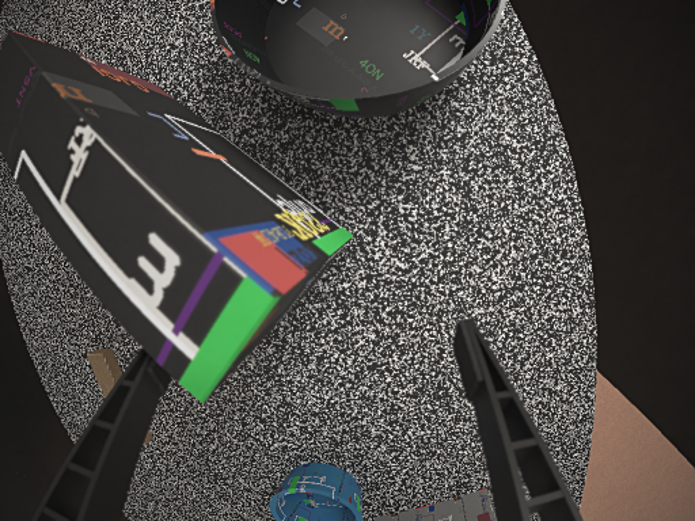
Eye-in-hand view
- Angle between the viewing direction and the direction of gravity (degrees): 12
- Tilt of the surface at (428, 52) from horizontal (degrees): 0
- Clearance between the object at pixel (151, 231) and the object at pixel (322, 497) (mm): 126
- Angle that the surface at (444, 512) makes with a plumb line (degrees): 0
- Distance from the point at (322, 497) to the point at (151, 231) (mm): 237
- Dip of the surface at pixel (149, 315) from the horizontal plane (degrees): 0
